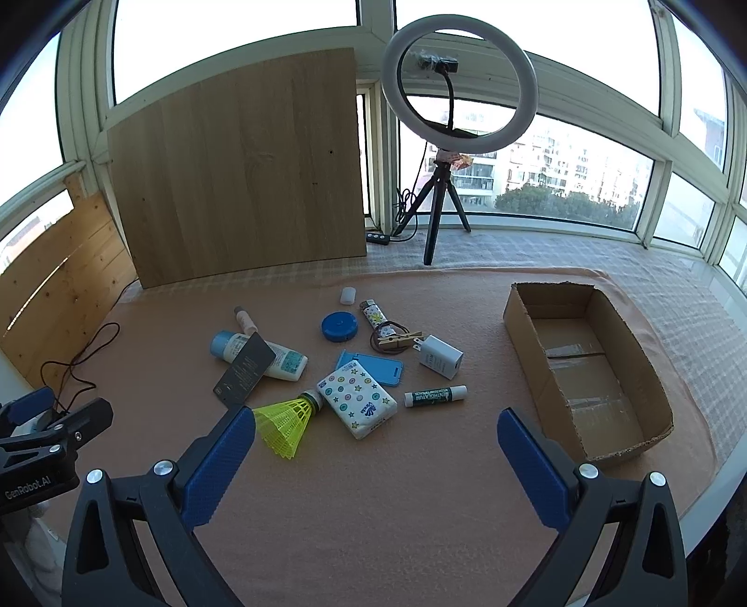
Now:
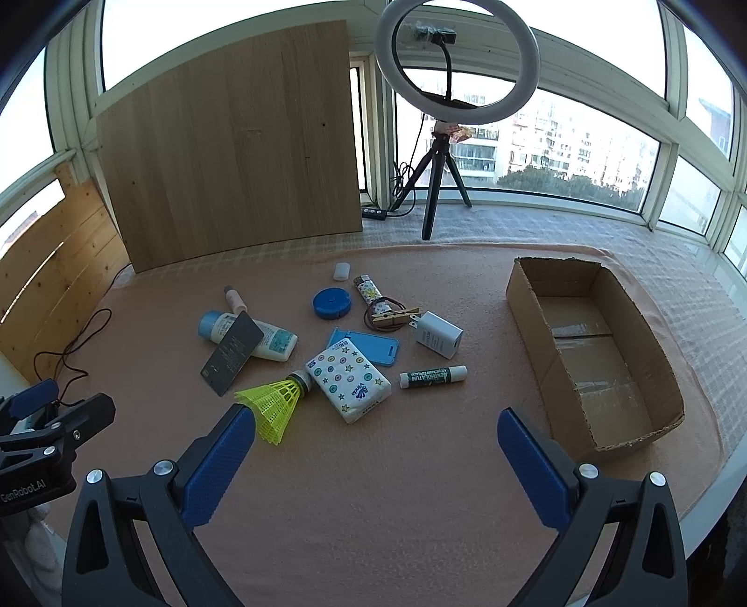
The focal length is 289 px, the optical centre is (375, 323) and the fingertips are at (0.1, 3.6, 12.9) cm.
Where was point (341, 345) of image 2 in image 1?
[350, 366]
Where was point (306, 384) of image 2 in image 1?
[317, 402]
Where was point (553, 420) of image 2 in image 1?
[548, 435]
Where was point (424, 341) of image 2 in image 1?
[427, 362]
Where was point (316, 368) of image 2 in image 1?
[327, 388]
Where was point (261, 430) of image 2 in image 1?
[275, 444]
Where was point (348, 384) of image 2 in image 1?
[357, 403]
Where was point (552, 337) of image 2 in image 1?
[546, 358]
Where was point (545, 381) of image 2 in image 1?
[540, 399]
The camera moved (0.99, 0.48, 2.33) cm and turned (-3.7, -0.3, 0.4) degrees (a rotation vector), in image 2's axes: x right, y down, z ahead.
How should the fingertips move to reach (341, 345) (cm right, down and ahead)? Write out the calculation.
Same point in image 1: (350, 366)
Lens distortion: small
Corrected for the turn = (350, 366) rotated by (3.7, 0.3, -0.4) degrees = (352, 347)
Parallax in x = 352 − 341 = 11 px
Pixels from centre = 352 − 375 = -23 px
Depth = (focal length × move right − pixels from centre × move ahead) / parallax = (289 × 0.99 − (-23) × 2.33) / 11 = (286.11 − (-53.59)) / 11 = 339.7 / 11 = 30.9 cm
Right of the camera = (x − centre x) × depth / focal length = (341 − 375) × 30.9 / 289 = -3.6 cm
Down from the camera = (y − centre y) × depth / focal length = (345 − 323) × 30.9 / 289 = 2.4 cm
Offset = (right, down, depth) − fingertips = (-3.6, 2.4, 30.9) − (0.1, 3.6, 12.9) = (-3.7, -1.2, 18.0) cm
Between the fingers? no
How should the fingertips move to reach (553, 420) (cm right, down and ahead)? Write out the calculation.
Same point in image 1: (548, 435)
Lens distortion: too large to triangulate
Depth ≈ 24.3 cm
Right of the camera ≈ 18.2 cm
Down from the camera ≈ 10.0 cm
Offset = (right, down, depth) − fingertips = (18.2, 10.0, 24.3) − (0.1, 3.6, 12.9) = (18.1, 6.4, 11.4) cm
Between the fingers? no
